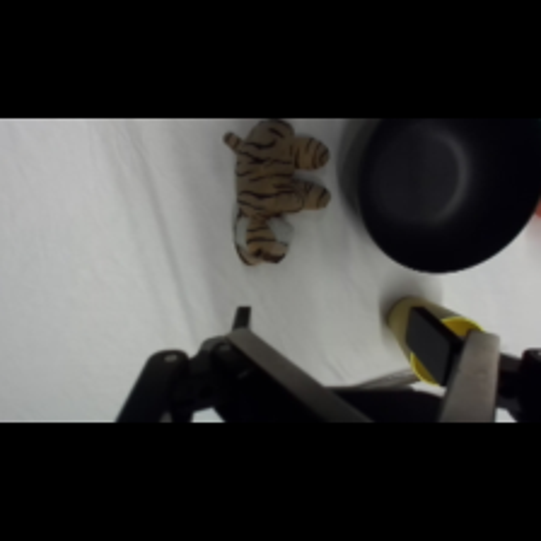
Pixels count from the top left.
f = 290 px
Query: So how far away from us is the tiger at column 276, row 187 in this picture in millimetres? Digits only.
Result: 260
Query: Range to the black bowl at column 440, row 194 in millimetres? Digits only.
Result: 327
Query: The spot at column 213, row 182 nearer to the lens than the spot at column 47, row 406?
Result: yes
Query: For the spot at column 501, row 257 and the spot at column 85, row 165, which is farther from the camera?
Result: spot at column 501, row 257
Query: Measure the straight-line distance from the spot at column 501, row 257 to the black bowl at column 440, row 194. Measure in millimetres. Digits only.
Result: 115
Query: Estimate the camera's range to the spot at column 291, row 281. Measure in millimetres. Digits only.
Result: 351
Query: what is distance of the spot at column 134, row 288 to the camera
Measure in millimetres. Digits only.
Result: 346
